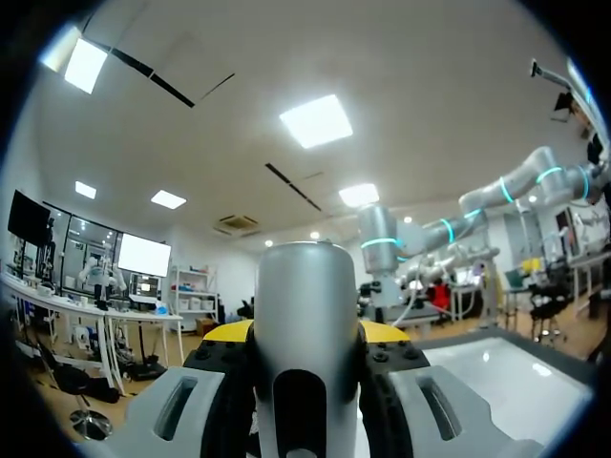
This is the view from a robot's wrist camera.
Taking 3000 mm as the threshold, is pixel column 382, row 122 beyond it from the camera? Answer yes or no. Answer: No.
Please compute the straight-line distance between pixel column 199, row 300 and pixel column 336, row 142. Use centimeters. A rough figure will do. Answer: They're about 426 cm apart.
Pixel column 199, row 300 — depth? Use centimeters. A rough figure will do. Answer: 400 cm from the camera.
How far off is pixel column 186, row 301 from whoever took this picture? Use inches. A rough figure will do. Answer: About 145 in from the camera.
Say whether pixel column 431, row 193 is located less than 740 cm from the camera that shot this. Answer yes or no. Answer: Yes.
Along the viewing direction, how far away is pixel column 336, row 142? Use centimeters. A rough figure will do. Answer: About 221 cm from the camera.
